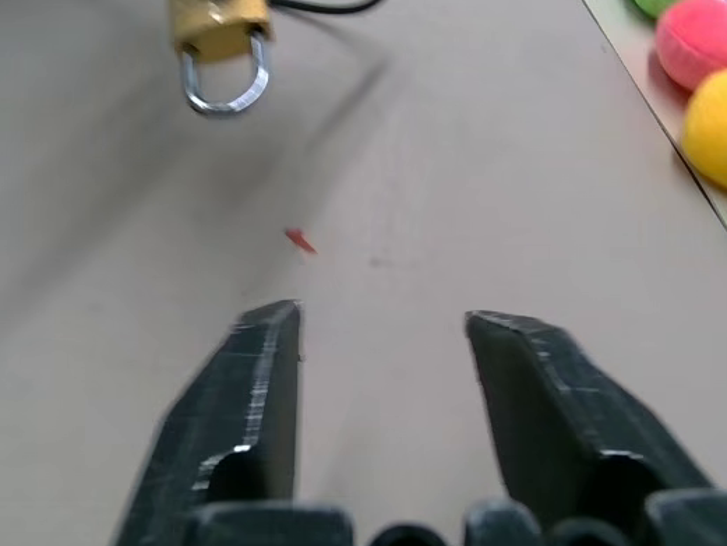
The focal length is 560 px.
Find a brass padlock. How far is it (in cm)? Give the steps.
Location: (215, 28)
Edges: (176, 48), (270, 29)
Size in the image = sqrt((270 - 176)^2 + (48 - 29)^2) = 96 px
Real size: about 2.6 cm
Distance = focal length * real size / size in the image = 560 * 2.6 / 96 = 15.2 cm
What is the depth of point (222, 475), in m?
0.06
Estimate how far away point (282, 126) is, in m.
0.27
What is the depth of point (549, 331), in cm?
8.2
